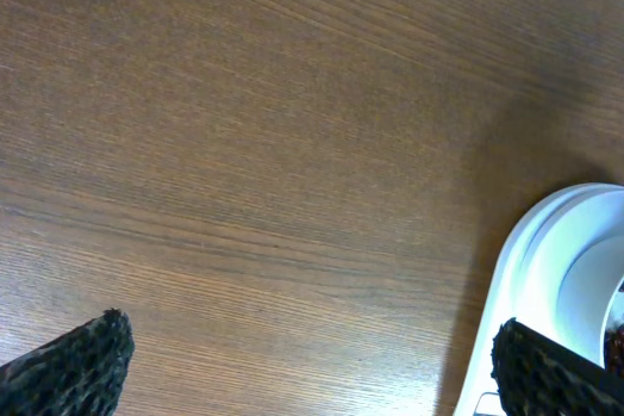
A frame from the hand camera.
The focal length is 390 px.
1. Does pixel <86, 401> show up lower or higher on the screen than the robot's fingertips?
Lower.
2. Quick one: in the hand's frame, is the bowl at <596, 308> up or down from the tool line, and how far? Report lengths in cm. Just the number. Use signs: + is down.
8
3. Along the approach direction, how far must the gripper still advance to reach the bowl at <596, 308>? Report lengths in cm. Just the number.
10
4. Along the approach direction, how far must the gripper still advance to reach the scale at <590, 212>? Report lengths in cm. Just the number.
15
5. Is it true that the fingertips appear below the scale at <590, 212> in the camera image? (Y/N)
Y.
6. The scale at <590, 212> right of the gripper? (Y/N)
Y.
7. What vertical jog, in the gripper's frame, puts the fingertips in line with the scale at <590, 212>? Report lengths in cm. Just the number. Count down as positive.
5
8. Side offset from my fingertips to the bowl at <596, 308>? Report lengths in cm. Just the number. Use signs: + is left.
-16
